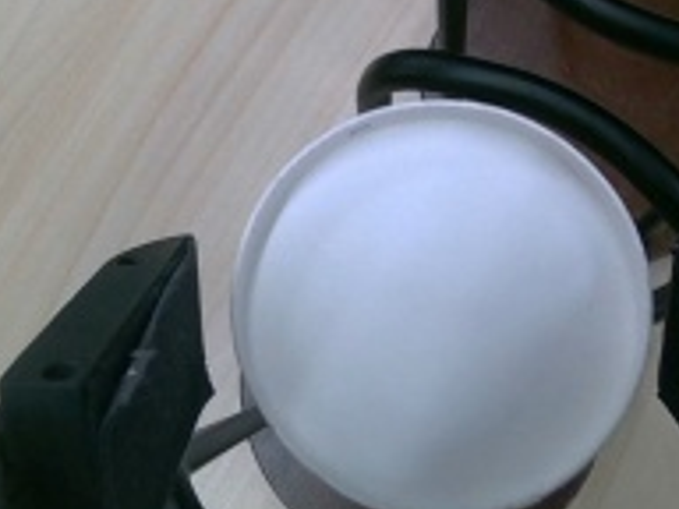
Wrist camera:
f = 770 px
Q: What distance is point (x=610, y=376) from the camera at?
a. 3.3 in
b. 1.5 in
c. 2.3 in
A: a
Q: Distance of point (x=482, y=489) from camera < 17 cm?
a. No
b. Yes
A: b
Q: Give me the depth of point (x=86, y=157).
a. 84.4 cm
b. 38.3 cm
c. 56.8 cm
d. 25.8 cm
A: d
